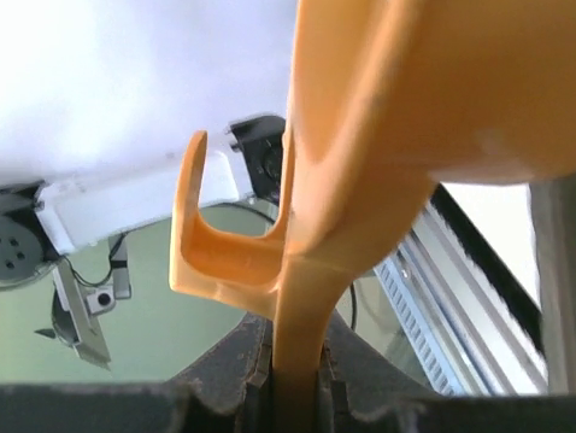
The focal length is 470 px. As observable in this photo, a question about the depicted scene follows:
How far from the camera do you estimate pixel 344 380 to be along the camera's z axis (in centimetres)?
8.5

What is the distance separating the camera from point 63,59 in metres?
0.676

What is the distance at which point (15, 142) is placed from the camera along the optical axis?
738 millimetres

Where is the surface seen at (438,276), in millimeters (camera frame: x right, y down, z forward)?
(133, 53, 412)

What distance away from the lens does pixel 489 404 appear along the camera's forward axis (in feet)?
0.107

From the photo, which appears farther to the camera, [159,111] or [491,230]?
[159,111]

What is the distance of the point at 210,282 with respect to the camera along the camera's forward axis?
0.092 metres

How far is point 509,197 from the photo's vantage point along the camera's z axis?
0.325m

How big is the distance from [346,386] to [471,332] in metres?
0.323

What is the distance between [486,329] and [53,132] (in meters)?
0.681

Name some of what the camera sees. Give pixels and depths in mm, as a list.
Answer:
- orange scoop (452, 72): 60 mm

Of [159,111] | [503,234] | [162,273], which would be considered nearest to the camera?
[503,234]

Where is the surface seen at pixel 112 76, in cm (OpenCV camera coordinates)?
(-25.9, -20.6, 71.0)

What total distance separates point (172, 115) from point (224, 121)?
0.280 ft

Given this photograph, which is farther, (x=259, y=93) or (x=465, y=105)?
(x=259, y=93)

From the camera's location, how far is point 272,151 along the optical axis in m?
0.456

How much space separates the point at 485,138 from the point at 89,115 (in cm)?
76.5

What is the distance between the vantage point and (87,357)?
736 millimetres
